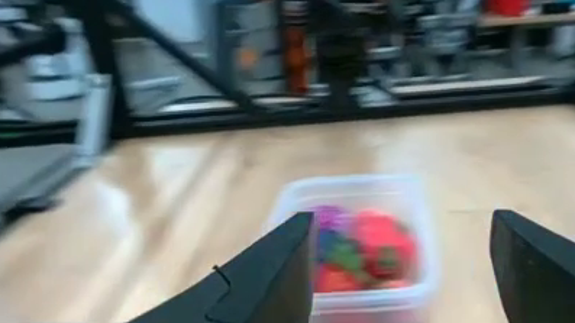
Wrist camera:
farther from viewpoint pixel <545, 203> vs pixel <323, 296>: Pixel <545, 203>
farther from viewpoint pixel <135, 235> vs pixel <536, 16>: Pixel <536, 16>
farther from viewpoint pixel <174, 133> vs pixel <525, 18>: Pixel <525, 18>
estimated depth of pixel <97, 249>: 48.4 cm
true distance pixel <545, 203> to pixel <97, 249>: 43.9 cm
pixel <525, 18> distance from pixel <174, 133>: 194.1 cm
